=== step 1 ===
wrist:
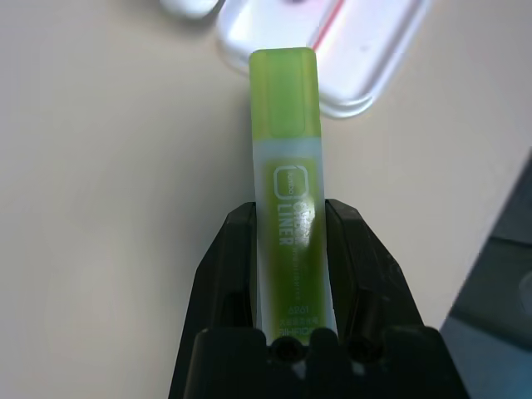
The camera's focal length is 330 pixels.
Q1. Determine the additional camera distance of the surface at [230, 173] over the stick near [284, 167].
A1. 0.046 m behind.

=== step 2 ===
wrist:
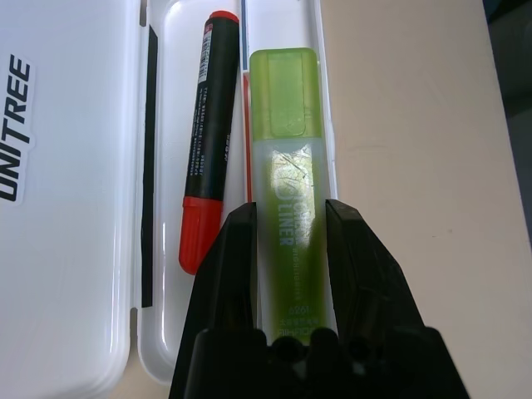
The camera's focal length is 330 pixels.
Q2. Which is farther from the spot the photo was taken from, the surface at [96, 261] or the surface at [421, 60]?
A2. My answer is the surface at [421, 60].

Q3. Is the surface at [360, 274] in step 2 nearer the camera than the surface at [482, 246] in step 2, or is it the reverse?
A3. That would be the surface at [360, 274] in step 2.

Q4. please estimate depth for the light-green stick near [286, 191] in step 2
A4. Approximately 0.124 m.

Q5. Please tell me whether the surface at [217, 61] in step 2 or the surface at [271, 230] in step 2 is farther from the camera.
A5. The surface at [217, 61] in step 2, it's more distant.

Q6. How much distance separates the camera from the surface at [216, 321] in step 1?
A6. Maybe 0.071 m.

